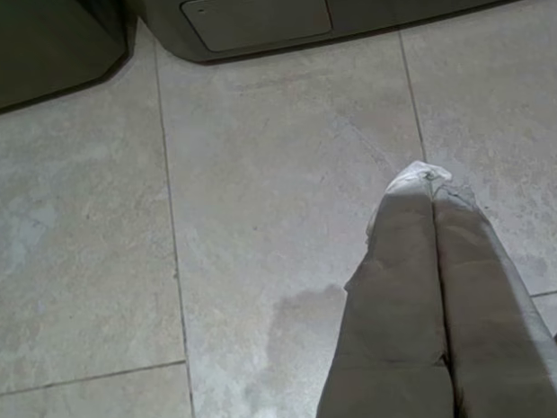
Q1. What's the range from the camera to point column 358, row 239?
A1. About 72.7 cm from the camera.

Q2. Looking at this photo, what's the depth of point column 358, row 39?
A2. Depth: 79.0 cm.

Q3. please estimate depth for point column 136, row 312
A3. About 76.1 cm from the camera.

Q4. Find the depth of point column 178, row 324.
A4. Maybe 74.7 cm.

